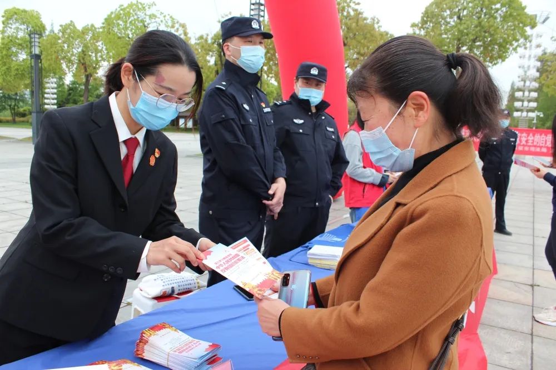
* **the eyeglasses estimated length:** 0.16 metres.
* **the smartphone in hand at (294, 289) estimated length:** 0.16 metres.
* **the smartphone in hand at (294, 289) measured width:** 0.07 metres.
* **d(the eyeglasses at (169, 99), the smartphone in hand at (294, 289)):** 0.58 metres.
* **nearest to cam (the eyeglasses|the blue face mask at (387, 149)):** The blue face mask.
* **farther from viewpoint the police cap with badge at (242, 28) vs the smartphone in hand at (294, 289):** The police cap with badge.
